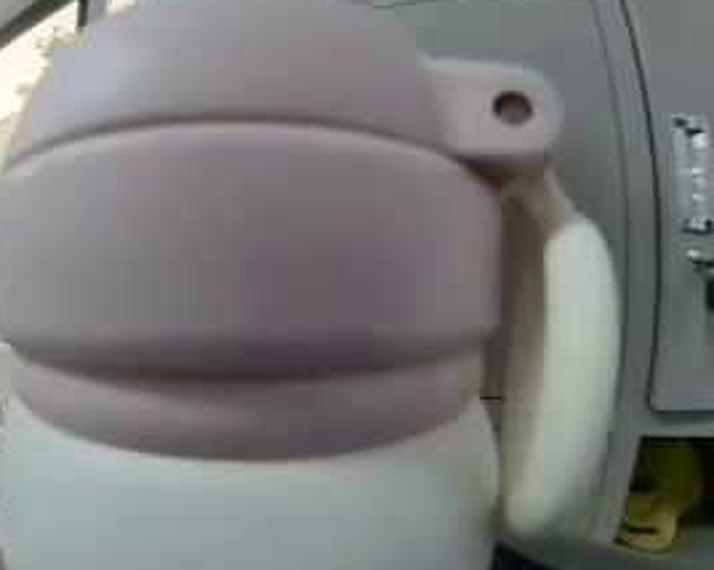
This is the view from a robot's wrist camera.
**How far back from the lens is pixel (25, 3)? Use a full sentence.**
The camera sees pixel (25, 3) at a depth of 1.386 m.

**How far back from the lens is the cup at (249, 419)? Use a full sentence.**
The camera sees the cup at (249, 419) at a depth of 0.044 m.

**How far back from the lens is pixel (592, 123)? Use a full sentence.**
The camera sees pixel (592, 123) at a depth of 0.371 m.

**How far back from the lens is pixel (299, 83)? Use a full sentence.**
The camera sees pixel (299, 83) at a depth of 0.046 m.

